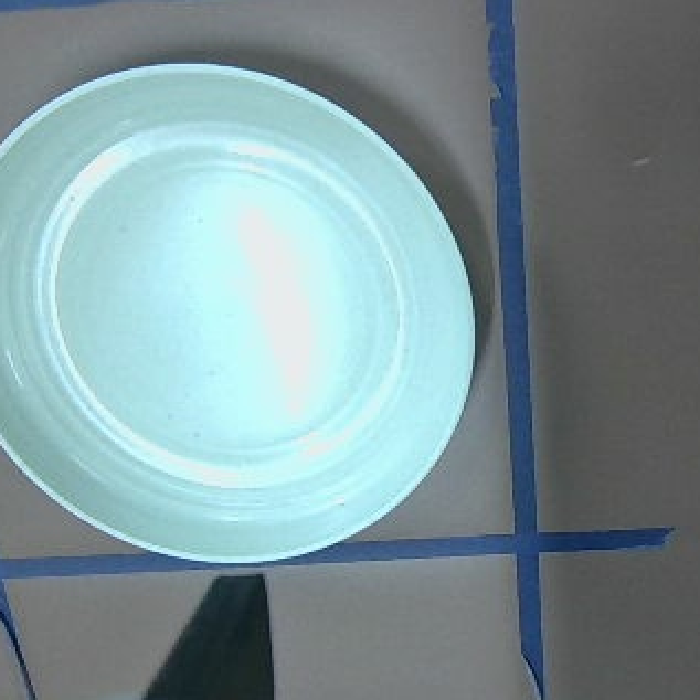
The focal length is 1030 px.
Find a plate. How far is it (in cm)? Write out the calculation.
Position in the image: (208, 294)
Edge pixels: (210, 67), (210, 559)
Size in the image = 559 - 67 = 492 px
True size ≈ 19.5 cm
Distance from the camera = focal length × true size / size in the image = 1030 × 19.5 / 492 = 40.8 cm
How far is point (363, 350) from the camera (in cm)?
40.9
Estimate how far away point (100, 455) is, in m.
0.42
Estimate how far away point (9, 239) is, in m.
0.39
